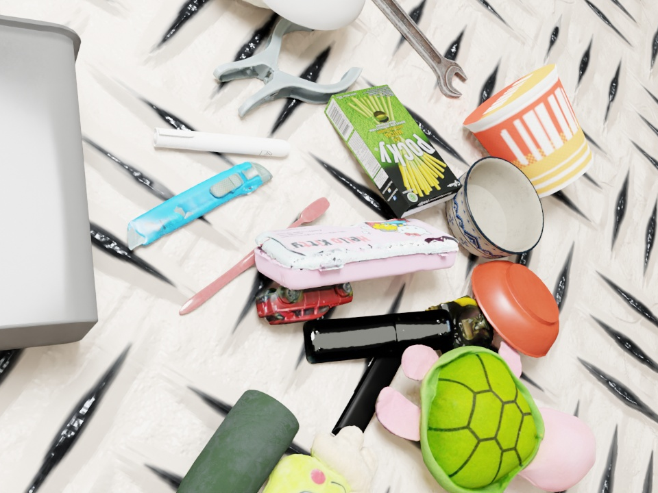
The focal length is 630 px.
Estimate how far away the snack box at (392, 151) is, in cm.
67.1
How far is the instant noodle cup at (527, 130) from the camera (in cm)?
76.3
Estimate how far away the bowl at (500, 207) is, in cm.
71.6
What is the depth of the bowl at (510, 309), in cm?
68.7
